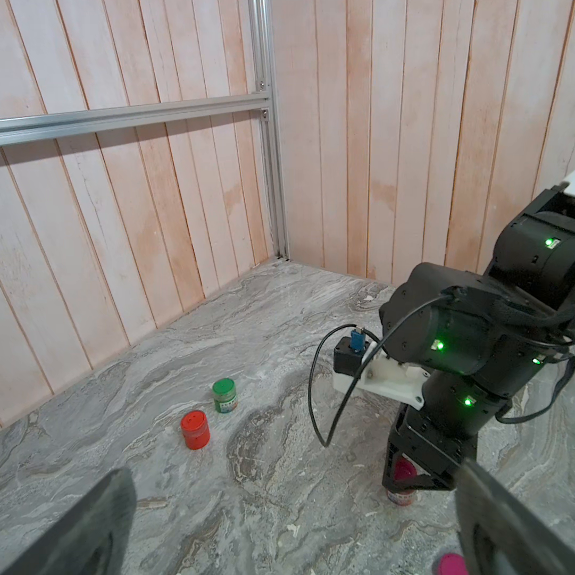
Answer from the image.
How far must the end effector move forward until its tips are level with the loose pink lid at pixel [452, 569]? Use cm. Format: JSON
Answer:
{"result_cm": 11.0}
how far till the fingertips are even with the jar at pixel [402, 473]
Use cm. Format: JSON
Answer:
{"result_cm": 17.1}
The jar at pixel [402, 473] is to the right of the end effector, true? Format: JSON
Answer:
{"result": true}
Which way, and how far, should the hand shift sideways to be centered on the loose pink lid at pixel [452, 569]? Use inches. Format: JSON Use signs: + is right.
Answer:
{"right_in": 5.6}
